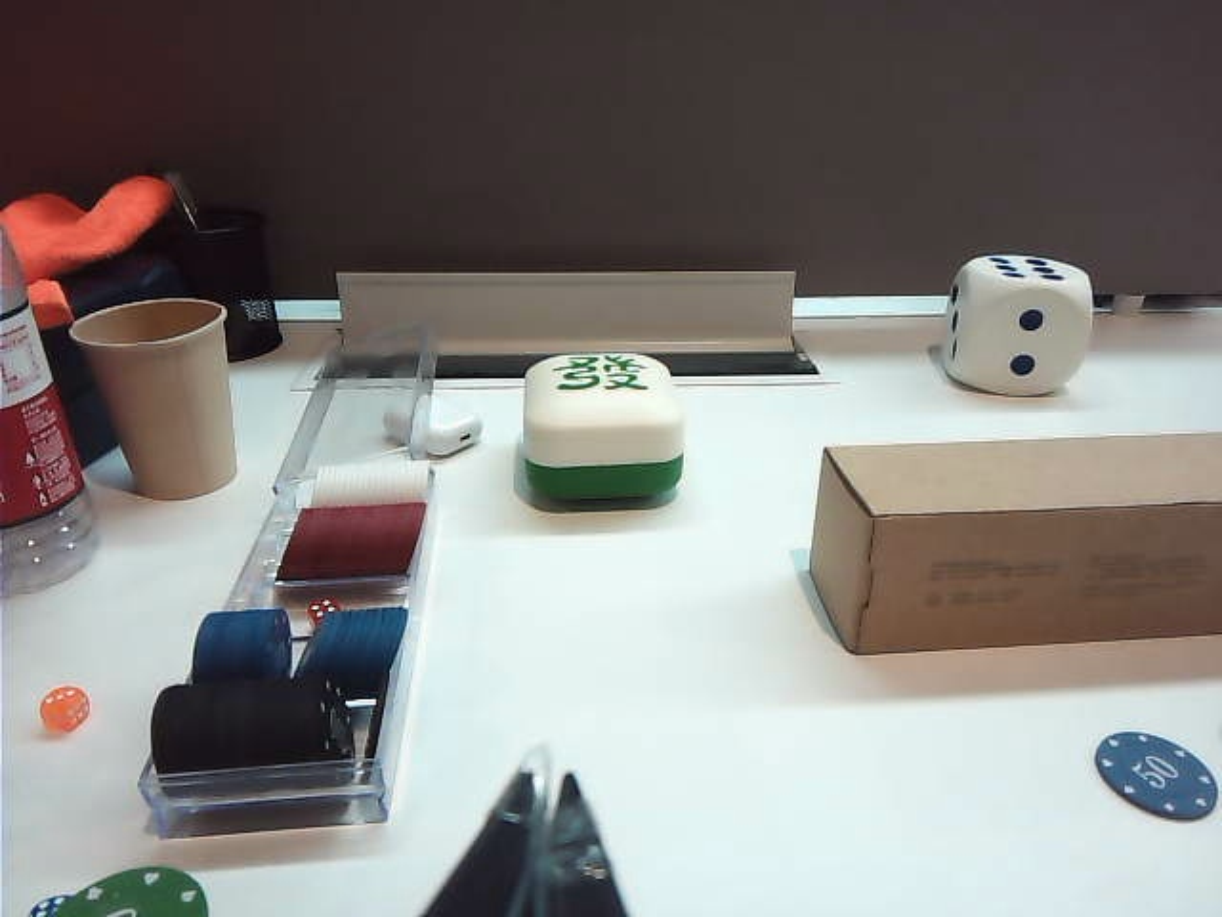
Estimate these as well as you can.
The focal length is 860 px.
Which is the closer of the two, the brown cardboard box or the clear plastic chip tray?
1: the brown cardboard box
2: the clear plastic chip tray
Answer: 1
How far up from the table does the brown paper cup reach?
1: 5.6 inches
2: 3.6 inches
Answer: 2
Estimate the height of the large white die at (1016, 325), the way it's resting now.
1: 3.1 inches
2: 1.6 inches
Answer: 1
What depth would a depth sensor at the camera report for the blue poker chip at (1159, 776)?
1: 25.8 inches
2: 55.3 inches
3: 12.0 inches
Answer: 3
